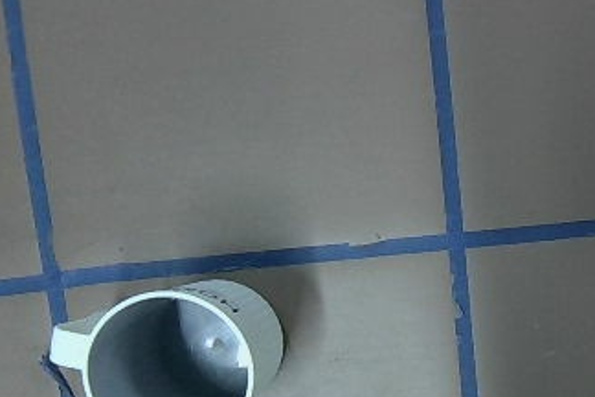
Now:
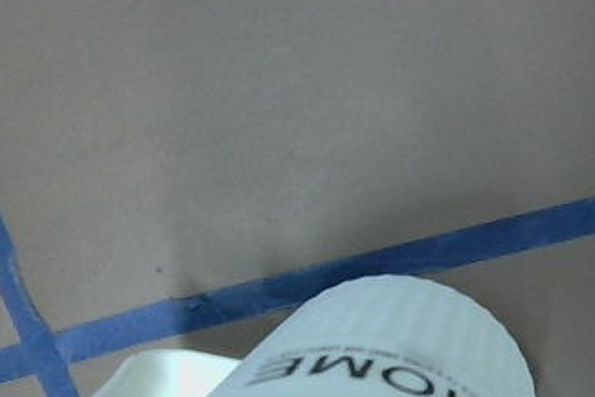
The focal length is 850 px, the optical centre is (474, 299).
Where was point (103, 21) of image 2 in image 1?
[118, 136]
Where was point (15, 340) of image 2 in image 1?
[40, 272]
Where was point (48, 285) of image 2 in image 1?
[61, 251]
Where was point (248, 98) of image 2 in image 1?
[177, 179]
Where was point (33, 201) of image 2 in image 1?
[64, 209]
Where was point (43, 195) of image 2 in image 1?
[70, 208]
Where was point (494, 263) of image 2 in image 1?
[278, 270]
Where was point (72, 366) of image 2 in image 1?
[63, 293]
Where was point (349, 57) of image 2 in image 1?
[226, 169]
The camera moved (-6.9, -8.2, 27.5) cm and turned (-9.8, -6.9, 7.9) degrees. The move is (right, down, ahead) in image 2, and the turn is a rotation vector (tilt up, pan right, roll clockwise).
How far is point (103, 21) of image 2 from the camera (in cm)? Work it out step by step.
In image 1: (118, 136)
Lens distortion: small
Without the rotation = (118, 136) rotated by (9.8, 6.9, -7.9) degrees = (192, 35)
Disparity in x = 192 - 103 = 89 px
Pixels from centre = 192 - 474 = -282 px
Depth = (focal length * move right - pixels from centre * move ahead) / disparity = (850 * (-6.9) - (-282) * 27.5) / 89 = (-5865 - (-7755)) / 89 = 1890 / 89 = 21.2 cm
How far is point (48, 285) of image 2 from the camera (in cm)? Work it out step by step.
In image 1: (61, 251)
Lens distortion: small
Without the rotation = (61, 251) rotated by (9.8, 6.9, -7.9) degrees = (162, 158)
Disparity in y = 158 - 285 = -127 px
Pixels from centre = 158 - 299 = -141 px
Depth = (focal length * move down - pixels from centre * move ahead) / disparity = (850 * (-8.2) - (-141) * 27.5) / (-127) = (-6970 - (-3877.5)) / (-127) = -3092.5 / (-127) = 24.4 cm
